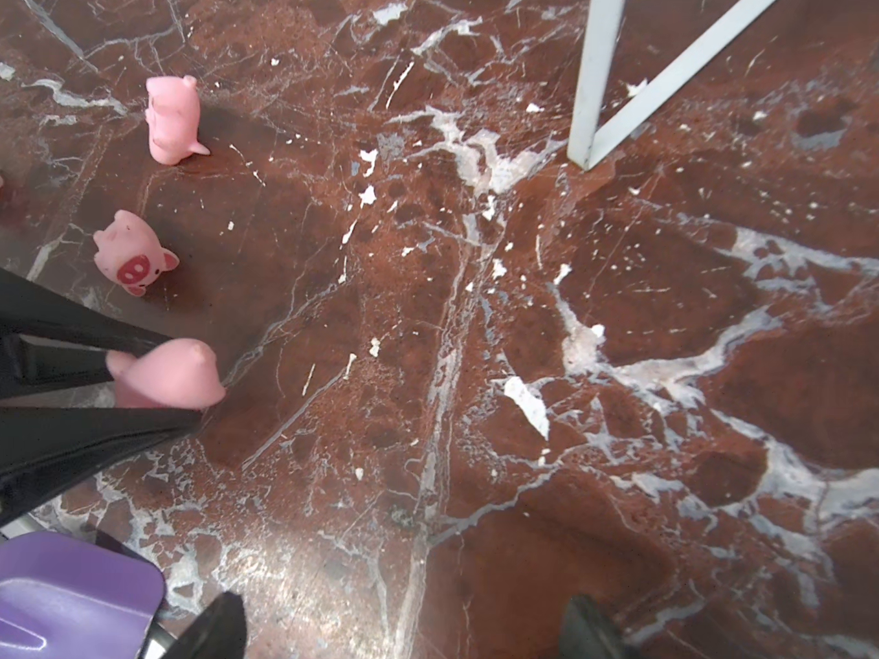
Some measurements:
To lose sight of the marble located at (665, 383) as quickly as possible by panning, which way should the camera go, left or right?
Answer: Left.
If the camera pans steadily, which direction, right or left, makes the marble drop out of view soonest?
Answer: Left.
